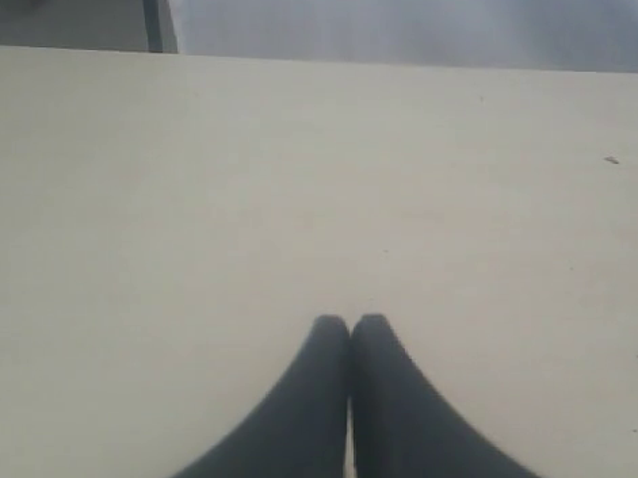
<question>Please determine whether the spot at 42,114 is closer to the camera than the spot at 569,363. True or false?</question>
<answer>False.</answer>
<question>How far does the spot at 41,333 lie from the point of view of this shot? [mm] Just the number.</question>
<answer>363</answer>
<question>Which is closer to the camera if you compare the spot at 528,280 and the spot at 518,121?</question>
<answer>spot at 528,280</answer>
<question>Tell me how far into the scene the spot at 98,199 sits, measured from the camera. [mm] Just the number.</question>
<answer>465</answer>
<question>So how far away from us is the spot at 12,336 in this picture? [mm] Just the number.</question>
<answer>362</answer>
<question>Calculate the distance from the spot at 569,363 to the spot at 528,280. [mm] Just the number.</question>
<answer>68</answer>
